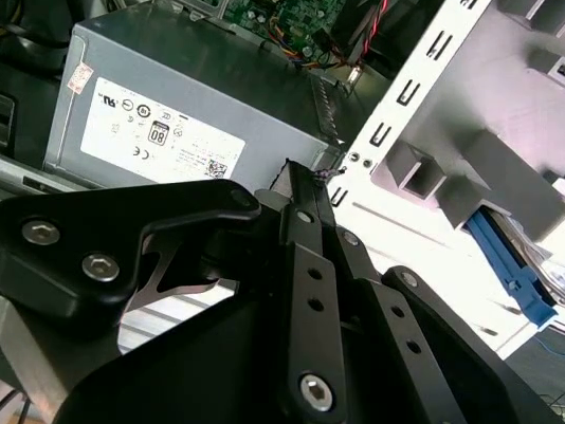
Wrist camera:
Is the separation between point (99, 319) and the camera under 10 centimetres? (Y/N) Answer: Y
Range to point (541, 380)? No need to be exact. Say it as you would aloud. Answer: One hundred eighty-one centimetres
depth check: point (285, 305) beyond point (204, 68)? (Y/N) Answer: N
Estimate how far point (204, 68) lies from point (50, 79) in the physical scene. No need to be exact. Say it as you would aloud. Answer: Nineteen centimetres
Depth of point (320, 196) from the viewer? No need to be exact. Say it as you would aloud. Answer: Fifteen centimetres
Using depth, how far is point (99, 319) from point (320, 196)? No need to be exact. Say it as you would aloud. Answer: Nine centimetres
